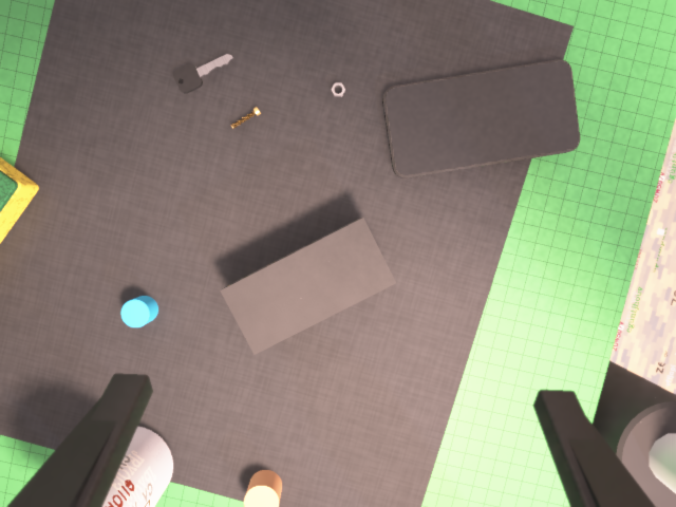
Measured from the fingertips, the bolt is 29 centimeters away.
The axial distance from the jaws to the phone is 28 centimeters.
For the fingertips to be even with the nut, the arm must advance 30 centimeters.
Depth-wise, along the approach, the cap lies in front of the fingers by 12 centimeters.
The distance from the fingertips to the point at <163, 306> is 29 centimeters.
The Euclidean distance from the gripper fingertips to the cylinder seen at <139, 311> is 28 centimeters.
